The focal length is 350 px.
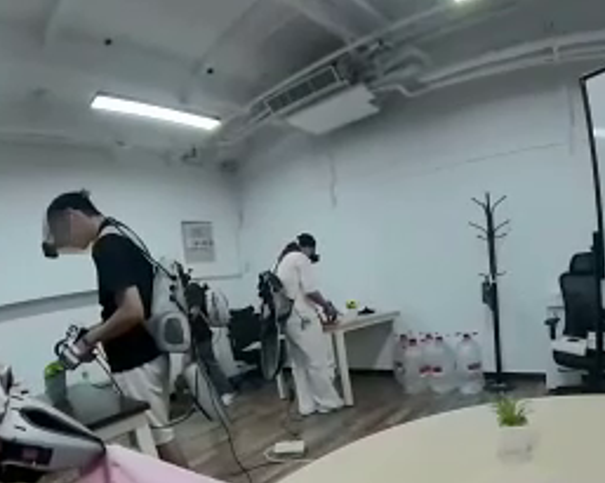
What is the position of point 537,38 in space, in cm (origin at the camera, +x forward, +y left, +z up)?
(265.5, -182.0, 192.9)

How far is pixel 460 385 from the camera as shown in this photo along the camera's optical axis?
2.757m

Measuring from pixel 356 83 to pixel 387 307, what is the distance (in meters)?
2.216

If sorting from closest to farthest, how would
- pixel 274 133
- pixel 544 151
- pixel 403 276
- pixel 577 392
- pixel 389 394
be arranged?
pixel 577 392 < pixel 544 151 < pixel 389 394 < pixel 403 276 < pixel 274 133

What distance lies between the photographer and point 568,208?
8.075 feet

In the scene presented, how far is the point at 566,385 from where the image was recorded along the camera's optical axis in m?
2.053

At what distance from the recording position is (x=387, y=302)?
3690 mm

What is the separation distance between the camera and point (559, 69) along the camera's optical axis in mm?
2664

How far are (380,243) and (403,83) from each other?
158.4 cm

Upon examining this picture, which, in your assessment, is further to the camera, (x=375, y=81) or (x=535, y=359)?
(x=375, y=81)

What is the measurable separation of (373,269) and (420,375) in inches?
51.81

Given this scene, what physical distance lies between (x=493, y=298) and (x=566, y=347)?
92.7cm

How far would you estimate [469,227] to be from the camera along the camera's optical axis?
3093mm

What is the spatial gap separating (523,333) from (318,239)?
2641 millimetres

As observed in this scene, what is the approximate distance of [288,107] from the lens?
380.0 centimetres

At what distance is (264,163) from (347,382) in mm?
3417

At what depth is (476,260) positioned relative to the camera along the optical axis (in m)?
3.001

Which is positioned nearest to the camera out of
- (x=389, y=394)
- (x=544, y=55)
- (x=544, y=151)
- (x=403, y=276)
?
(x=544, y=55)

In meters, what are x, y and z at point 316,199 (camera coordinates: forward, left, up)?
(4.554, -0.162, 0.512)

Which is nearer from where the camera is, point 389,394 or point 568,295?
point 568,295

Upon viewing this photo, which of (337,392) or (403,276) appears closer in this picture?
(337,392)

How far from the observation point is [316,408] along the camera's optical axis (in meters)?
2.918

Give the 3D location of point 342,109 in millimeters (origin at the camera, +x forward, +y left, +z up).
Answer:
(3766, -350, 1342)
